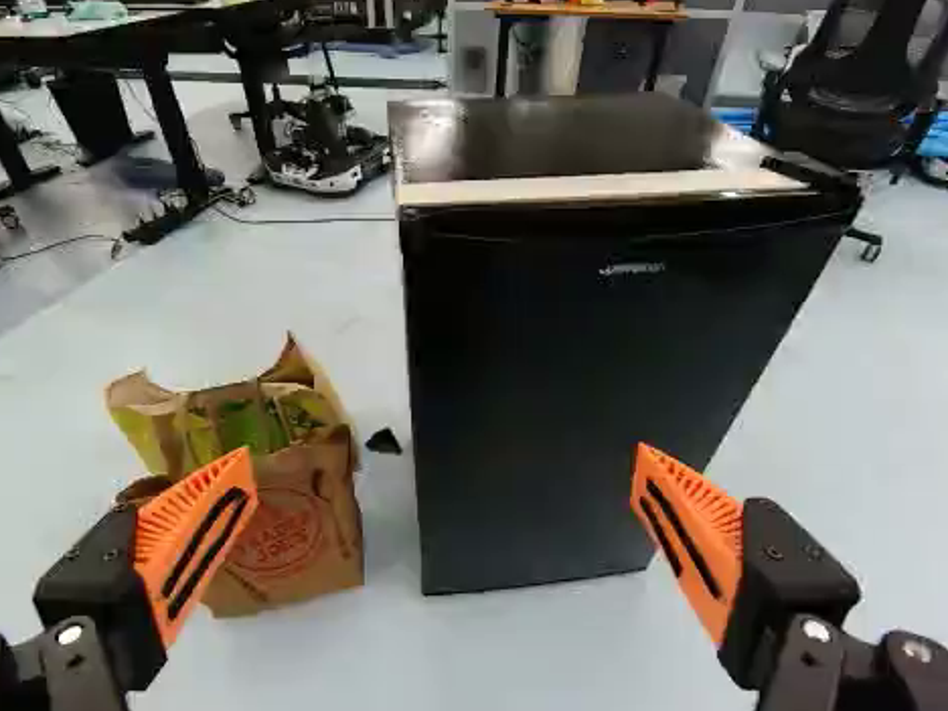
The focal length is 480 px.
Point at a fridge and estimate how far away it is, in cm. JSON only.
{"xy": [624, 393], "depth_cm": 61.4}
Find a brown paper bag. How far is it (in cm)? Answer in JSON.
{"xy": [286, 507], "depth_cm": 84.6}
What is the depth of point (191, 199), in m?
2.160
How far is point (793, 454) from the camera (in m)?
1.180
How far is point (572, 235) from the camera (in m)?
0.462
